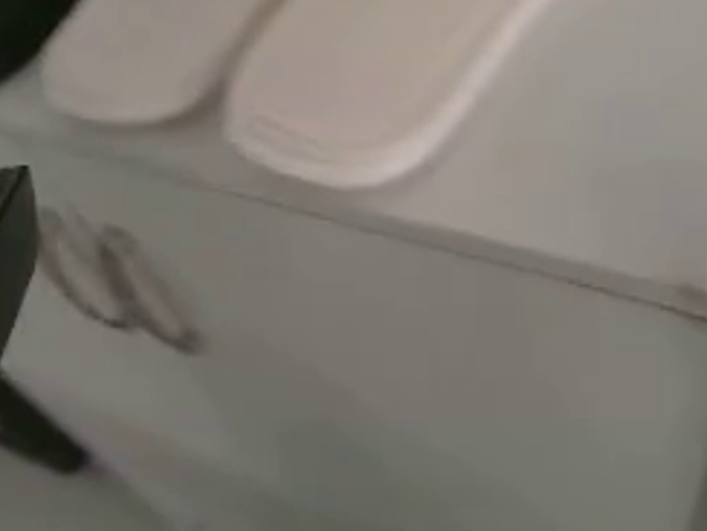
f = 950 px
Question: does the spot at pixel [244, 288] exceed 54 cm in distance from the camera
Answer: no

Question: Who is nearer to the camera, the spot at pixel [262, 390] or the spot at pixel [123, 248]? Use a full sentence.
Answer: Looking at the spot at pixel [262, 390] and the spot at pixel [123, 248], what sits nearer the lens is the spot at pixel [123, 248].

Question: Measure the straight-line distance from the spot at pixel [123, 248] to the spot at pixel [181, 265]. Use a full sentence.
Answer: The direct distance between the spot at pixel [123, 248] and the spot at pixel [181, 265] works out to 3.1 cm.

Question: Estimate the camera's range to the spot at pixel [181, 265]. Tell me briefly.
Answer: The depth of the spot at pixel [181, 265] is 39.2 cm.

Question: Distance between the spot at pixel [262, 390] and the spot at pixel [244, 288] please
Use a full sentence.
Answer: Measured in 3D, the distance from the spot at pixel [262, 390] to the spot at pixel [244, 288] is 11.4 cm.

